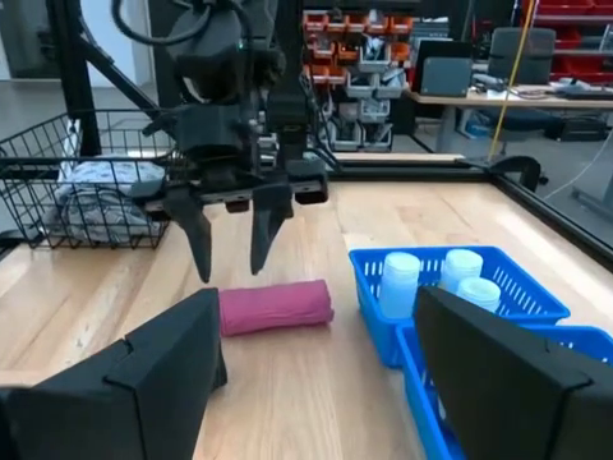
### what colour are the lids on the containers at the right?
the lids are white.

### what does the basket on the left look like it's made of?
it looks like it's made of black metal wire.

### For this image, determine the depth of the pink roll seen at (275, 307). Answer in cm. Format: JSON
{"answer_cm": 37.8}

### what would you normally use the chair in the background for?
it's normally used for sitting on, like when working at a desk.

